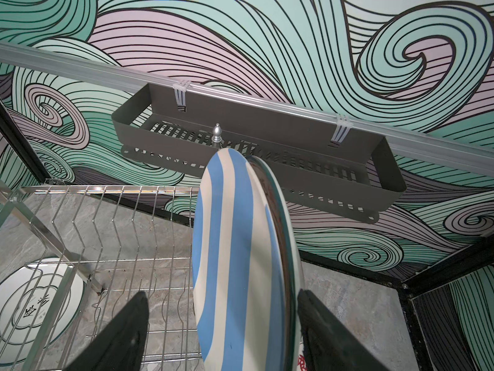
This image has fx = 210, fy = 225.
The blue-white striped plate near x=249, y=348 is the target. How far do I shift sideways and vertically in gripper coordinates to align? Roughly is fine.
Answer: It's 0.02 metres right and 0.06 metres down.
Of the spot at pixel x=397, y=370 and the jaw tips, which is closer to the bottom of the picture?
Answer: The spot at pixel x=397, y=370 is closer to the bottom edge than the jaw tips.
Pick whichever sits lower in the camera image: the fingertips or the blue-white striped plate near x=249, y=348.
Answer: In the camera image, the blue-white striped plate near x=249, y=348 appears lower than the fingertips.
